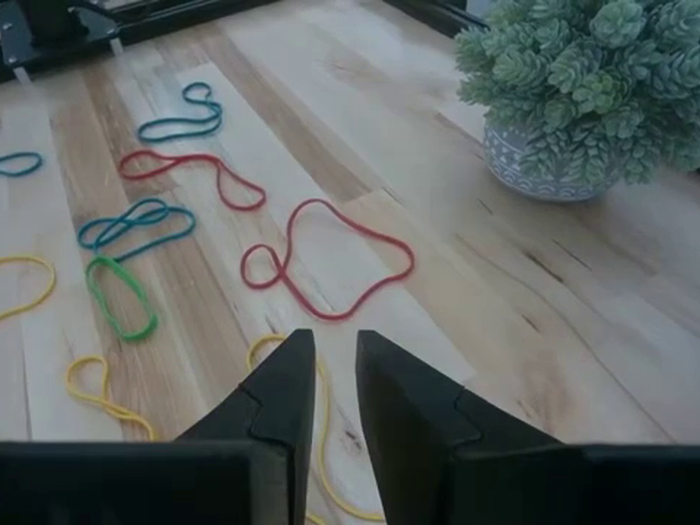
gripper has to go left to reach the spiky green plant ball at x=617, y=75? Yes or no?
no
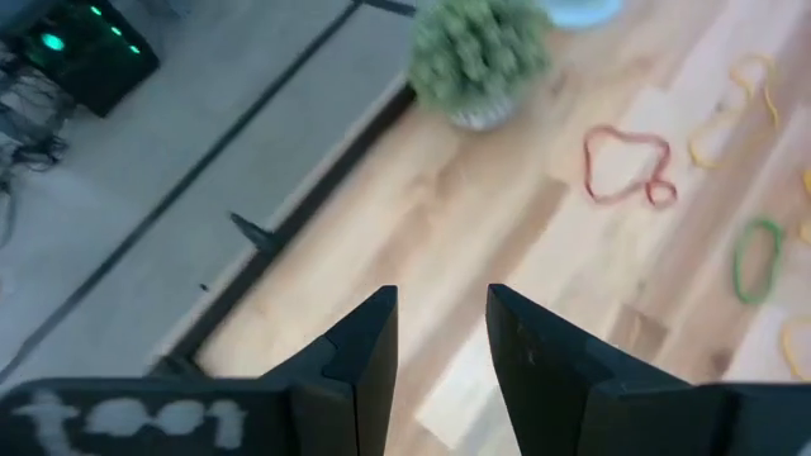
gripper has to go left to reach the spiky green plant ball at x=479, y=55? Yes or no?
no
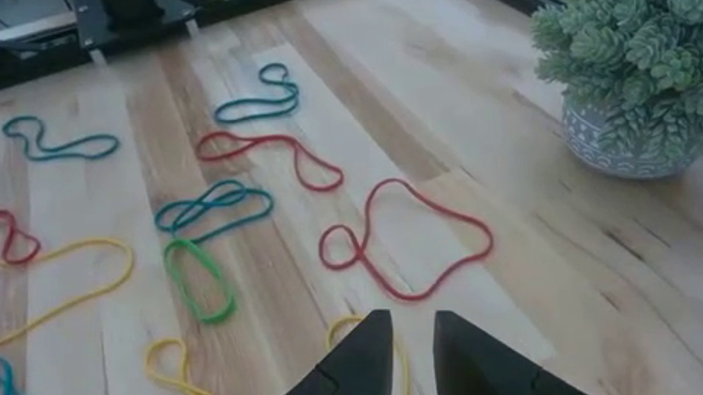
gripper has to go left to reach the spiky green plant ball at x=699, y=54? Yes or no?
no
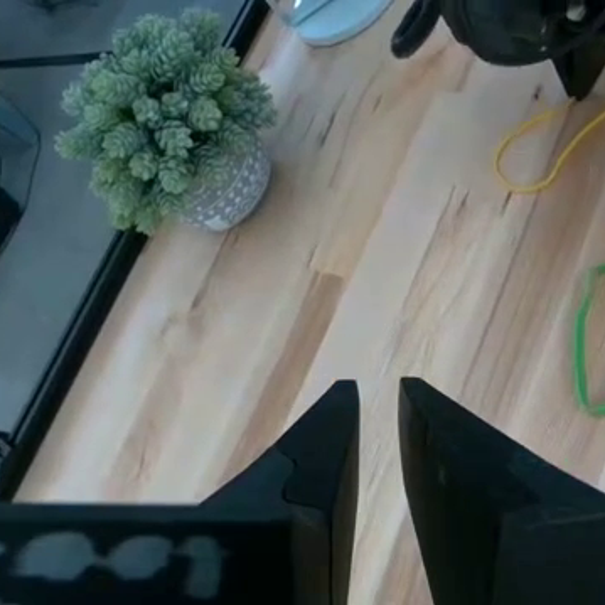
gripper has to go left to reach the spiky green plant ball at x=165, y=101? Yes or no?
yes
